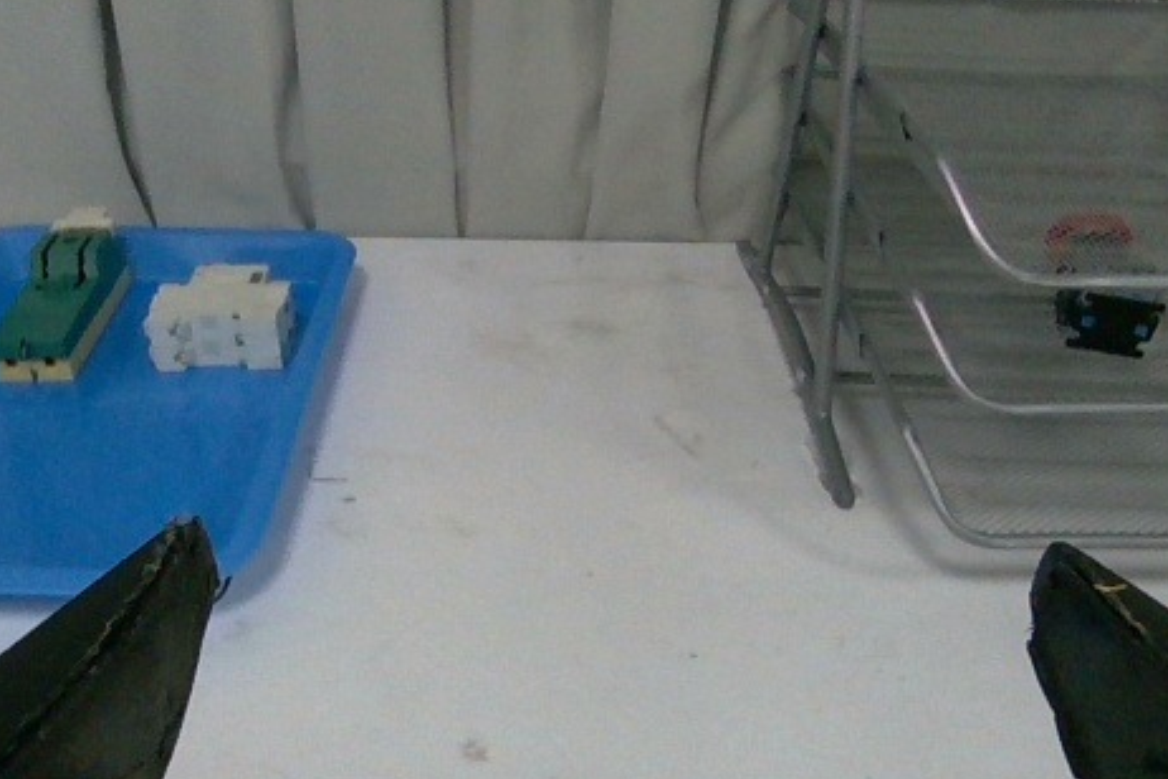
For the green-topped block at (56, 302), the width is 5.5cm.
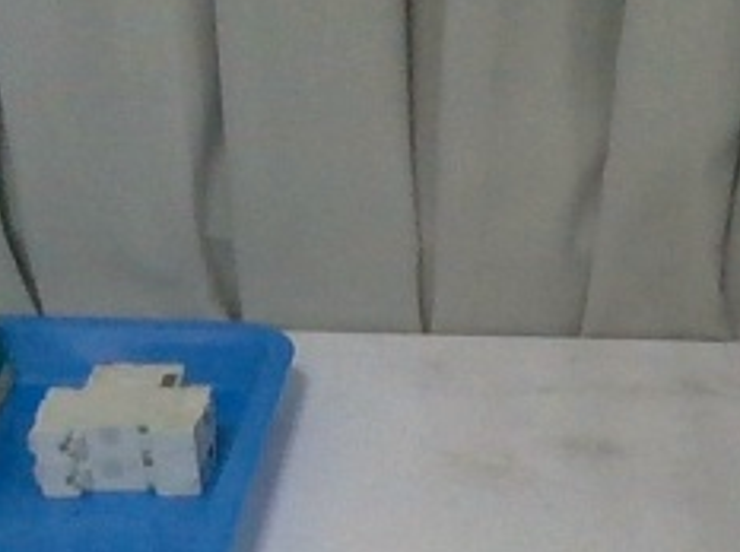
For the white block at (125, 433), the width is 8.1cm.
